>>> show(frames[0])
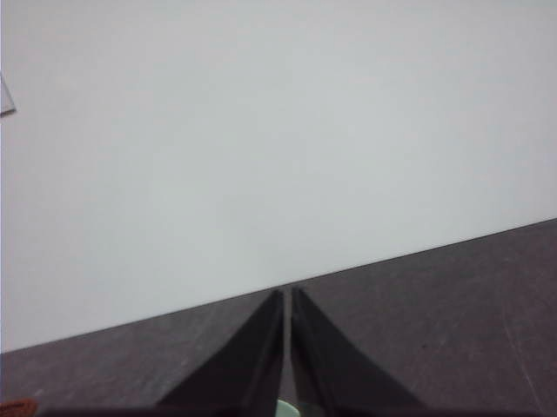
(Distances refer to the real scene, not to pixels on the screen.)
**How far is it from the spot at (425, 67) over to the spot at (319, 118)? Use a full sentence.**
The 3D distance between the spot at (425, 67) and the spot at (319, 118) comes to 192 millimeters.

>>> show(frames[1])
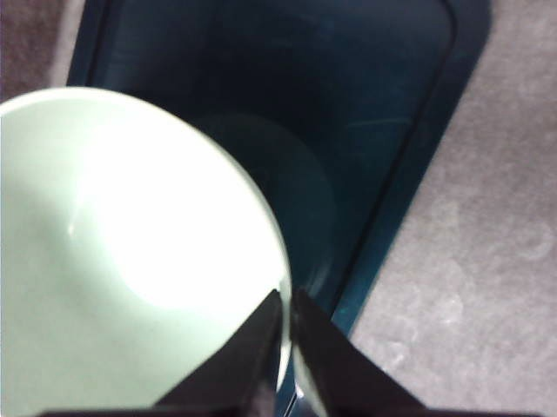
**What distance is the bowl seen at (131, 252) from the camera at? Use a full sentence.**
Measured from the camera, the bowl seen at (131, 252) is 177 millimeters away.

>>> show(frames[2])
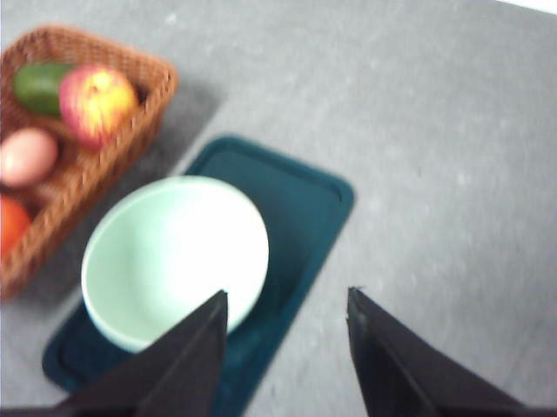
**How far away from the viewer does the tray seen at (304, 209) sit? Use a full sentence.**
From where the picture was taken, the tray seen at (304, 209) is about 366 millimeters away.

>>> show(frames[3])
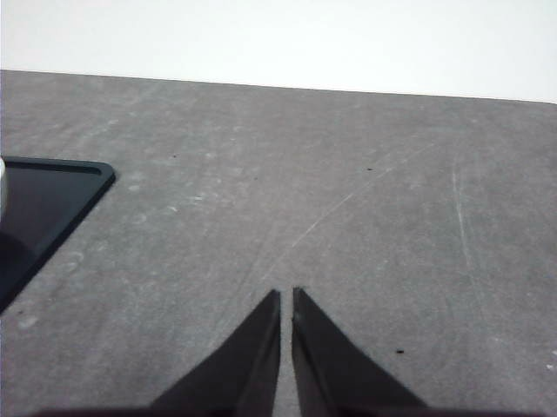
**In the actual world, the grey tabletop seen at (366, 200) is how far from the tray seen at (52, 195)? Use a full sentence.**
distance from the grey tabletop seen at (366, 200) to the tray seen at (52, 195) is roughly 302 millimeters

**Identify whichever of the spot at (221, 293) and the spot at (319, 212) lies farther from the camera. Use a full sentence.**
Of the spot at (221, 293) and the spot at (319, 212), the camera is farther from the spot at (319, 212).

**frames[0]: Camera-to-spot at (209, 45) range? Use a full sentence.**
Looking through the camera, the spot at (209, 45) is about 671 millimeters away.

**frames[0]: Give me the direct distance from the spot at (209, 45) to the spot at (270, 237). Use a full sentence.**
The spot at (209, 45) and the spot at (270, 237) sit about 357 millimeters from each other.

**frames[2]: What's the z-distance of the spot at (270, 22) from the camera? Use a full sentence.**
The range from the camera to the spot at (270, 22) is 504 millimeters.

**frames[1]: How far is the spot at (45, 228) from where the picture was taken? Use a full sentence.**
The spot at (45, 228) has a depth from the camera of 166 millimeters.

